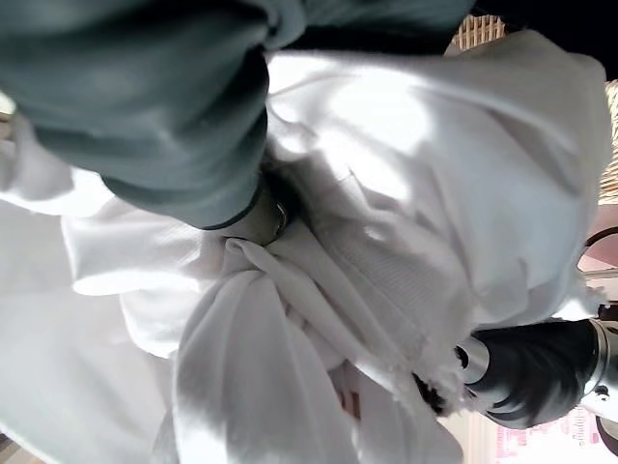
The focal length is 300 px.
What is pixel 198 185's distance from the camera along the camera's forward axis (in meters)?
0.07

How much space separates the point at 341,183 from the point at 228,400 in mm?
63

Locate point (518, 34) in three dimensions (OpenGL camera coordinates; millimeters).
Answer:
(67, 64, -91)

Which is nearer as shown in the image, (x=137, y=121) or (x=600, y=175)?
(x=137, y=121)

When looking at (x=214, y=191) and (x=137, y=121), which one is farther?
(x=214, y=191)

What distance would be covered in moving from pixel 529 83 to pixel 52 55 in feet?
0.34

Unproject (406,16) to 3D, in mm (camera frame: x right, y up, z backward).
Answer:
(24, 49, -65)

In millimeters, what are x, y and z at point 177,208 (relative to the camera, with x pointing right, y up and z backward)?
(-29, 9, -75)

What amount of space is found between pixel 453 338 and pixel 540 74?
7.8 centimetres

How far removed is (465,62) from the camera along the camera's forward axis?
7.7 cm

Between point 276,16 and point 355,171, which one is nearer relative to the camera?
point 276,16

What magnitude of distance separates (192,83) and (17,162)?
92 millimetres

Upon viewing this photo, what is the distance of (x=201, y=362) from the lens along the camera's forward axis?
0.240 ft

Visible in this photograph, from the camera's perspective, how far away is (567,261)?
3.94 inches

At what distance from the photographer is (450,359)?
9.1 centimetres

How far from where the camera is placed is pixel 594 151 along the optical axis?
0.09 meters

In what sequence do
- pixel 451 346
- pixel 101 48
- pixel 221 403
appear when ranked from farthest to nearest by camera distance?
pixel 451 346 > pixel 221 403 > pixel 101 48

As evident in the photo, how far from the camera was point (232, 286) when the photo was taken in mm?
84

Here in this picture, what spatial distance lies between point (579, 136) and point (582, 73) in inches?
0.84

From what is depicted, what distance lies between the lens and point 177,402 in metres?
0.07

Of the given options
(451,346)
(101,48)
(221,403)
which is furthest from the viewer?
(451,346)

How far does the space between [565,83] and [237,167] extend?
96 millimetres

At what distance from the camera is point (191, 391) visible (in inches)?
2.75
